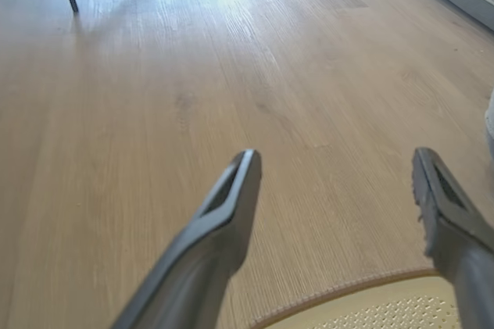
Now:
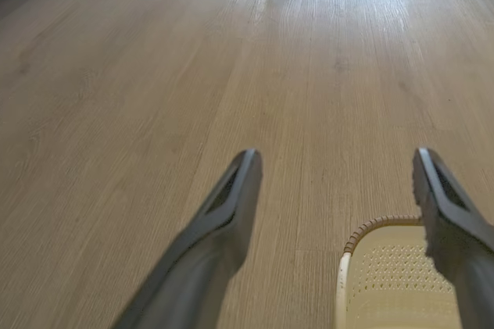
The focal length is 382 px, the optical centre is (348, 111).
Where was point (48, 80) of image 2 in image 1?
out of view
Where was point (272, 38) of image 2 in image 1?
[90, 90]
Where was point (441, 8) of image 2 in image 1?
[288, 4]
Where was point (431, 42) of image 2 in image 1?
[285, 46]
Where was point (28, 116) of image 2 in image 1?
out of view
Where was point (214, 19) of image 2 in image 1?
[6, 84]
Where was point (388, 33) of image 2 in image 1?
[234, 48]
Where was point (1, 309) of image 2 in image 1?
out of view
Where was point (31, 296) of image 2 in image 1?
out of view
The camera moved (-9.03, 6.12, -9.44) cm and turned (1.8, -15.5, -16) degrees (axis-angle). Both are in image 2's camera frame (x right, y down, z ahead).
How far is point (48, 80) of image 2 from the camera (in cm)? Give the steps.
Match in image 1: out of view, so can't triangulate
Depth by eye: about 82.4 cm
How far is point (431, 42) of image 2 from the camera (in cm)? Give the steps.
Match in image 1: (285, 46)
Lens distortion: small
Without the rotation = (285, 46) rotated by (-1.8, 15.5, 16) degrees = (406, 58)
Disparity in x = 406 - 431 = -25 px
Pixels from centre = 406 - 348 = 58 px
Depth = (focal length * move right - pixels from centre * move ahead) / disparity = (382 * (-9.03) - 58 * (-9.44)) / (-25) = (-3449.46 - (-547.52)) / (-25) = -2901.94 / (-25) = 116.1 cm
